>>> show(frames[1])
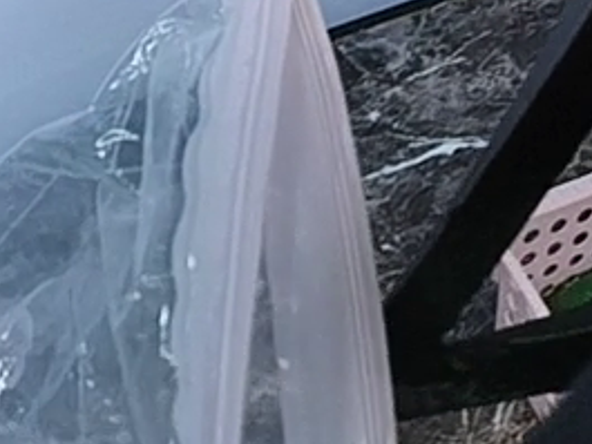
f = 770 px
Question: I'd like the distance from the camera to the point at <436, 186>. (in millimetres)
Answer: About 447 mm.

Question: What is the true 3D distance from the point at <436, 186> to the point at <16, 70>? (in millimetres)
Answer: About 283 mm.

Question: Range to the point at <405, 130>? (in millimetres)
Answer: About 479 mm.

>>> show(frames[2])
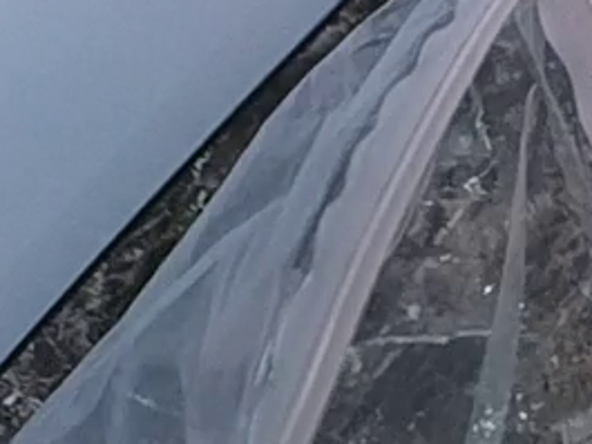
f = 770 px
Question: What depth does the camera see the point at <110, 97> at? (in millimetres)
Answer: About 529 mm.

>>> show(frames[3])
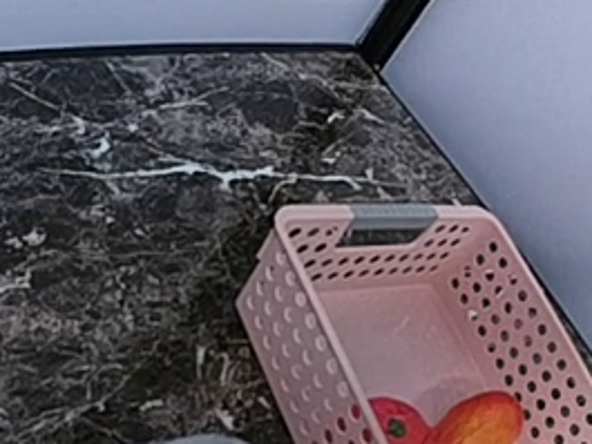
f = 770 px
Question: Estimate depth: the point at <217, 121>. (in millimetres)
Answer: About 632 mm.

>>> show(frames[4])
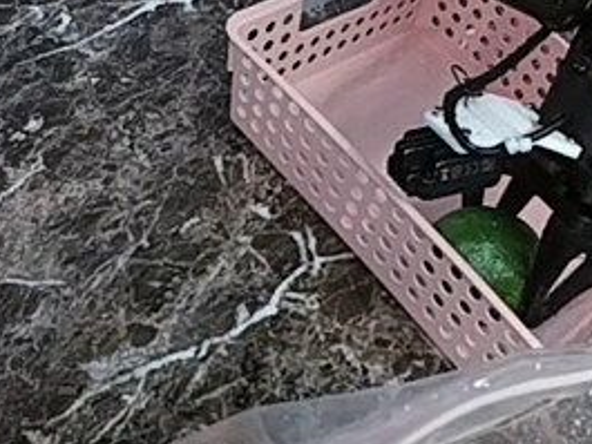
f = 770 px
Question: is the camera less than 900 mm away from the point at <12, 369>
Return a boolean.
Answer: True

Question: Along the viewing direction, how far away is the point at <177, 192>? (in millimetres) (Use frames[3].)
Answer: About 551 mm.

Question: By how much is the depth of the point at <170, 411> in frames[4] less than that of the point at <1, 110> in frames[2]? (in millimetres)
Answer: 88 mm.

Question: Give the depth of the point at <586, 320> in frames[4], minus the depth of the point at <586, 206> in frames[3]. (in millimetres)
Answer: -311 mm.

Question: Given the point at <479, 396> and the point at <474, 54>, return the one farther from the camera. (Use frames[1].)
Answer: The point at <474, 54>.

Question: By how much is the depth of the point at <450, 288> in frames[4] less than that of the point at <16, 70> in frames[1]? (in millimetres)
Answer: 63 mm.

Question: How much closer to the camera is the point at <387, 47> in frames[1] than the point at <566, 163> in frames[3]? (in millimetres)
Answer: 223 mm.

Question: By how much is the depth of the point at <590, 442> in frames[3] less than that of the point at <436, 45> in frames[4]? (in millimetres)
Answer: 105 mm.

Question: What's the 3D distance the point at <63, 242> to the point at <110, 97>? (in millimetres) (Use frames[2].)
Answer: About 117 mm.

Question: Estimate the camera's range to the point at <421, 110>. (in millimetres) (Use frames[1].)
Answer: About 489 mm.

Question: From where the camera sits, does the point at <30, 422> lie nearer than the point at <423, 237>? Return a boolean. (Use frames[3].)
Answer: True

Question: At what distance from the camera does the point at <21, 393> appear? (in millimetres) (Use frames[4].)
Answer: About 389 mm.

